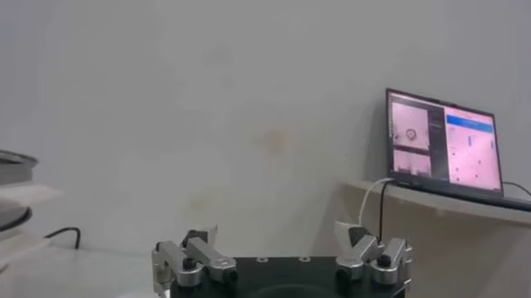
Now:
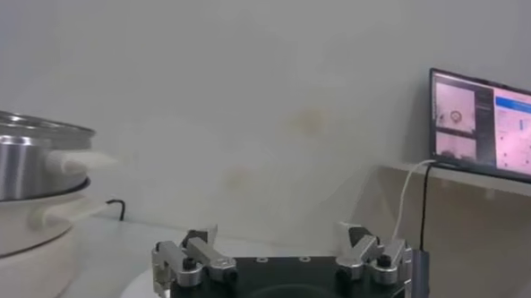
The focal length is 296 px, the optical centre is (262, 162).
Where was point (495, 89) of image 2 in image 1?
[445, 108]
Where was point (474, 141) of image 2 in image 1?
[428, 158]
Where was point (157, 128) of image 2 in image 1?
[115, 151]
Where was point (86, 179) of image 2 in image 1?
[27, 212]
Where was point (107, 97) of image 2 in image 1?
[62, 119]
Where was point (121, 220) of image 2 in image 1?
[76, 249]
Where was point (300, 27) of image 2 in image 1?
[260, 49]
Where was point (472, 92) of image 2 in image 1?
[425, 111]
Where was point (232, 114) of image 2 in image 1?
[194, 136]
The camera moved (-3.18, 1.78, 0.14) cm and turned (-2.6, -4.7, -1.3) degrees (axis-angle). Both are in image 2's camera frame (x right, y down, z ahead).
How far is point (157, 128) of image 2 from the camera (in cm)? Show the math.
Same point in image 1: (115, 151)
Lens distortion: small
Corrected for the turn = (115, 151) rotated by (2.6, 4.7, 1.3) degrees = (144, 135)
Disparity in x = 144 - 157 = -13 px
Pixels from centre = 144 - 262 = -118 px
Depth = (focal length * move right - pixels from centre * move ahead) / disparity = (296 * (-3.18) - (-118) * 0.14) / (-13) = (-941.28 - (-16.52)) / (-13) = -924.76 / (-13) = 71.1 cm
